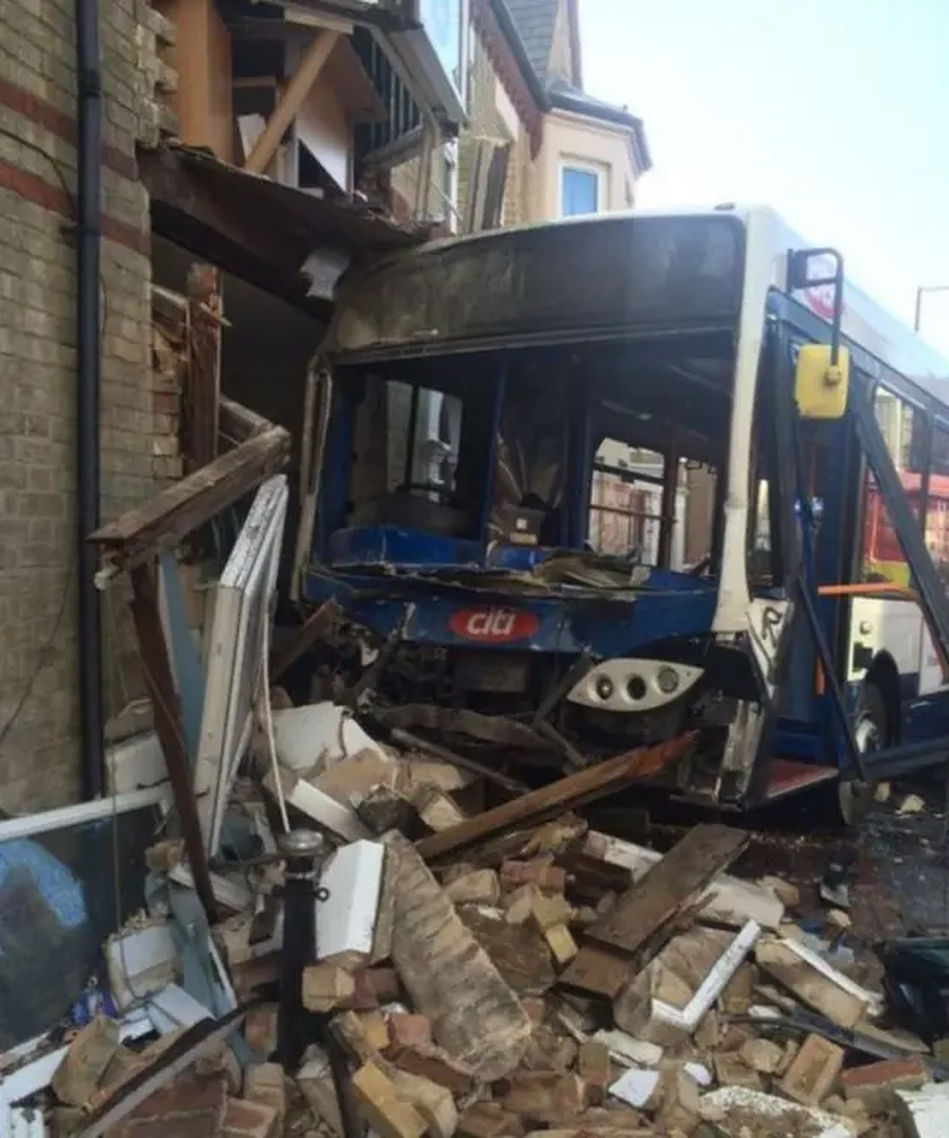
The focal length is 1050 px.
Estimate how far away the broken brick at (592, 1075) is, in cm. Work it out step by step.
Edges: (586, 1041), (603, 1099)
Actual span ≈ 19.7 cm
Apparent span = √((603 − 586)² + (1099 − 1041)²) = 60 px
Depth = focal length × actual span / apparent span = 1050 × 19.7 / 60 = 344.8 cm
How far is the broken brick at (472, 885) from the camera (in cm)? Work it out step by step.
Edges: (444, 887), (500, 887)
Actual span ≈ 21.7 cm
Apparent span = 500 − 444 = 56 px
Depth = focal length × actual span / apparent span = 1050 × 21.7 / 56 = 406.9 cm
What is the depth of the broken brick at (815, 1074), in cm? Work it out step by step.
Edges: (829, 1041), (795, 1100)
Actual span ≈ 22.9 cm
Apparent span = √((829 − 795)² + (1100 − 1041)²) = 68 px
Depth = focal length × actual span / apparent span = 1050 × 22.9 / 68 = 353.6 cm
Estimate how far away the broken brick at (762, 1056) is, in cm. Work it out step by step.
Edges: (744, 1041), (781, 1066)
Actual span ≈ 15.3 cm
Apparent span = √((781 − 744)² + (1066 − 1041)²) = 45 px
Depth = focal length × actual span / apparent span = 1050 × 15.3 / 45 = 357.0 cm
